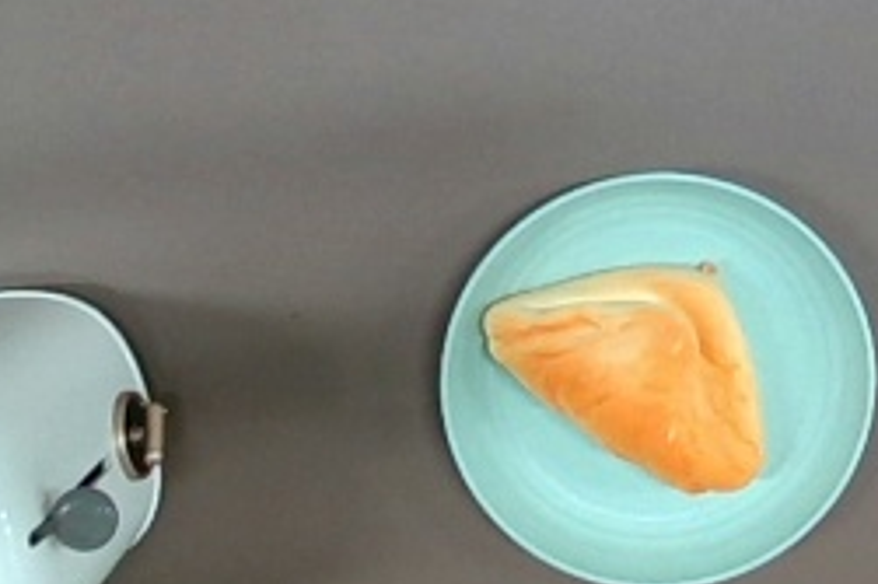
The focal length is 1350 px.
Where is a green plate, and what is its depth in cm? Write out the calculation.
Pixel: (536, 470)
Endpoints: (439, 382), (876, 382)
Span in the image = 876 - 439 = 437 px
True span ≈ 20.2 cm
Depth = focal length × true span / span in the image = 1350 × 20.2 / 437 = 62.4 cm
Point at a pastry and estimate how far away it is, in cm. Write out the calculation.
Pixel: (638, 375)
Endpoints: (537, 398), (753, 371)
Span in the image = √((753 - 537)² + (398 - 371)²) = 218 px
True span ≈ 9.8 cm
Depth = focal length × true span / span in the image = 1350 × 9.8 / 218 = 60.7 cm
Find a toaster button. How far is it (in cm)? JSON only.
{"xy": [78, 519], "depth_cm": 50.2}
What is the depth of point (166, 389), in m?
0.636
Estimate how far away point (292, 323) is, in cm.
63.2
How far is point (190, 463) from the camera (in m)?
0.642
